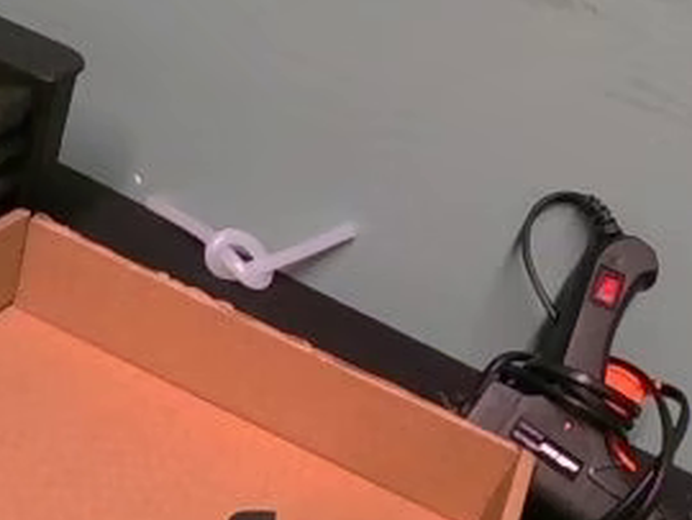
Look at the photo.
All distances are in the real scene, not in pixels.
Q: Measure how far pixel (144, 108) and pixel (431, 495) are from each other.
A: 22.2cm
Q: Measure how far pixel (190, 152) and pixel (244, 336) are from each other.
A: 13.4cm
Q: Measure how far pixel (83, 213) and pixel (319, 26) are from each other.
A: 13.8cm
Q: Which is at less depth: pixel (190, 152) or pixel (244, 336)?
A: pixel (244, 336)
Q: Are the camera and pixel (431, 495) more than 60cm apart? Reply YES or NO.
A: NO
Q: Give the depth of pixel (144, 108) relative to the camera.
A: 46.4cm
